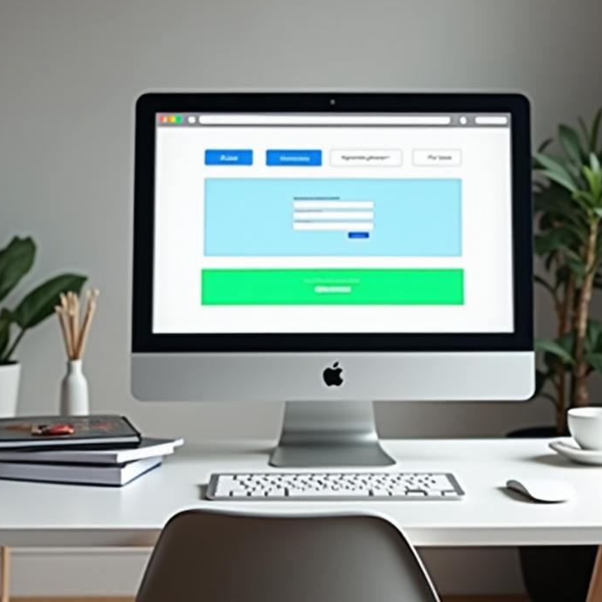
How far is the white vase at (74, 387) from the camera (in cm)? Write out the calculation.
Opposite edges: (74, 359), (74, 416)
True size ≈ 12.5 cm
Size in pixels = 416 − 359 = 57 px
Focal length ≈ 1300 px
Distance = focal length × true size / size in pixels = 1300 × 12.5 / 57 = 285.1 cm
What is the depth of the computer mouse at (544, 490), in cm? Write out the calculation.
Opposite edges: (506, 488), (573, 488)
True size ≈ 8.7 cm
Size in pixels = 573 − 506 = 67 px
Distance = focal length × true size / size in pixels = 1300 × 8.7 / 67 = 168.8 cm
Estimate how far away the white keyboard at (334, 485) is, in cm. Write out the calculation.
Opposite edges: (207, 485), (462, 486)
True size ≈ 33.5 cm
Size in pixels = √((462 − 207)² + (486 − 485)²) = 255 px
Distance = focal length × true size / size in pixels = 1300 × 33.5 / 255 = 170.8 cm
